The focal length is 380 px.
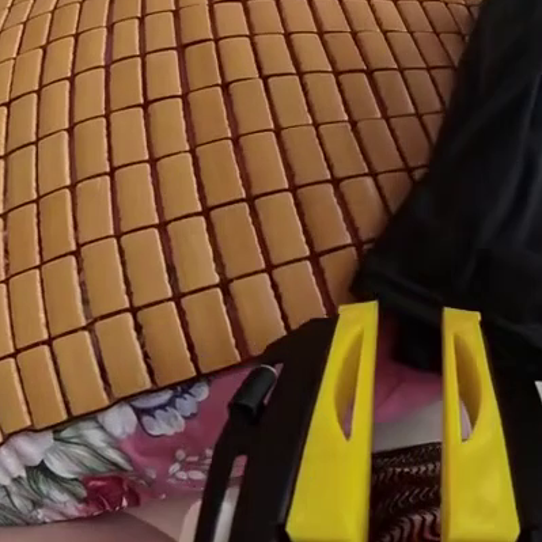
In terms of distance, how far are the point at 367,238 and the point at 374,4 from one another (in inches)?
8.07

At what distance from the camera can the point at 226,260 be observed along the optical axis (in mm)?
205

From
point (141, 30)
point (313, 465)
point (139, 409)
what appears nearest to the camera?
point (313, 465)

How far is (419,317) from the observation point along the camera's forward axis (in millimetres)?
189

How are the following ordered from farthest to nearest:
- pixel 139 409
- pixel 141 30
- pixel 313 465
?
pixel 141 30, pixel 139 409, pixel 313 465

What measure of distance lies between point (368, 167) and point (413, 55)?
112mm

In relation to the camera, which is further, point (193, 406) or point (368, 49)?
point (368, 49)

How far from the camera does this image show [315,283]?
0.202 metres

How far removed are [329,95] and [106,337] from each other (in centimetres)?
19.0

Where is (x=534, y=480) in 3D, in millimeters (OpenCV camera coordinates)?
(47, 41, 53)

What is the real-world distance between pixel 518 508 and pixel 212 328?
164 millimetres

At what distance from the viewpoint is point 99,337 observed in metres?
0.194

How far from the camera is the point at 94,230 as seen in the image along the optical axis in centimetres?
20.8

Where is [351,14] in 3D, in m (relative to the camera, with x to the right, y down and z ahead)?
(0.045, -0.198, 0.257)

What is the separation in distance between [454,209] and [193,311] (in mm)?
153

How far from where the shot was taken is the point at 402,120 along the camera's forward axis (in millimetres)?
233

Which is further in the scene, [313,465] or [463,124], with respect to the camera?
[463,124]

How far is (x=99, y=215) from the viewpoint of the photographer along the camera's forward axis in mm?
210

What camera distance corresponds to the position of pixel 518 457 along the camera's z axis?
0.193ft

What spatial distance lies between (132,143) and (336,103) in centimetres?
12.6

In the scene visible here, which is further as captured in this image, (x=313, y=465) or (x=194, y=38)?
(x=194, y=38)

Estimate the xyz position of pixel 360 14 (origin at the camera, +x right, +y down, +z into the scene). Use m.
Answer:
(0.053, -0.201, 0.259)

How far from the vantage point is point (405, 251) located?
0.201m
